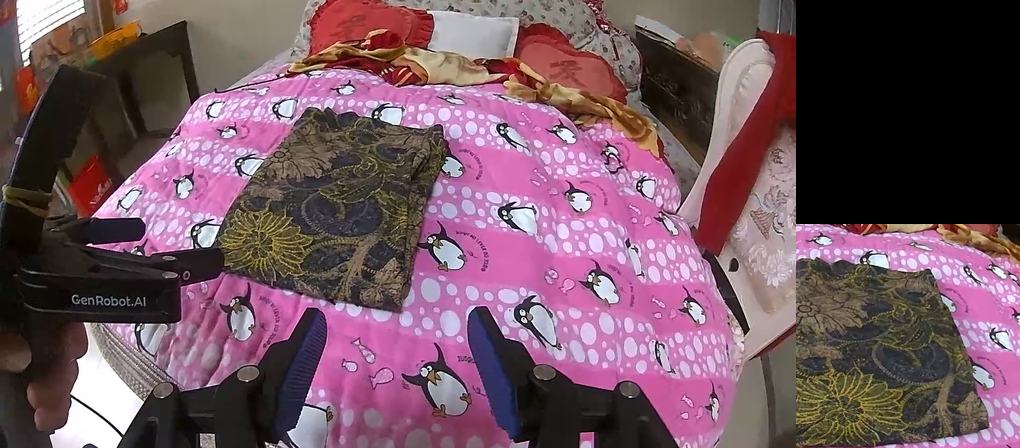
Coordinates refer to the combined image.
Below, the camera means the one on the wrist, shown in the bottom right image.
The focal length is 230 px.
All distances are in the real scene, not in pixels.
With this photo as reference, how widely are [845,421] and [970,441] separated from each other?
0.451 feet

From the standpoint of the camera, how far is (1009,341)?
38.1 centimetres

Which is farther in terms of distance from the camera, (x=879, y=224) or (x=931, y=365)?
(x=879, y=224)

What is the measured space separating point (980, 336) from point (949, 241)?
284mm

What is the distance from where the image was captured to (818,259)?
35.8 cm

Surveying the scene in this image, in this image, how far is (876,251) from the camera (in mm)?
403

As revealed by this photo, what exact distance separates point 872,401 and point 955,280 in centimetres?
28.7

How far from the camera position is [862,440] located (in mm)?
198

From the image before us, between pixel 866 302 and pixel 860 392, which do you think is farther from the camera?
pixel 866 302

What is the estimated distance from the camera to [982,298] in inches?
16.38

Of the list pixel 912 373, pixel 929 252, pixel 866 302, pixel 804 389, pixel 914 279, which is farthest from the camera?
pixel 929 252

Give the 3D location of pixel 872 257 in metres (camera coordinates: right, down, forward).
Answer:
(-0.055, -0.142, 0.396)

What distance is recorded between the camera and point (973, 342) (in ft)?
1.134

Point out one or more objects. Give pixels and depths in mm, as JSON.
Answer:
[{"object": "dark floral garment", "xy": [876, 357], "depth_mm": 240}]

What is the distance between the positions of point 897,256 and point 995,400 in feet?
0.947

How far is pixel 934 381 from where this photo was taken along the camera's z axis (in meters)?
0.246

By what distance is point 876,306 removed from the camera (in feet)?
0.985

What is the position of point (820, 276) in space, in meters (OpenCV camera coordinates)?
(-0.125, -0.094, 0.326)
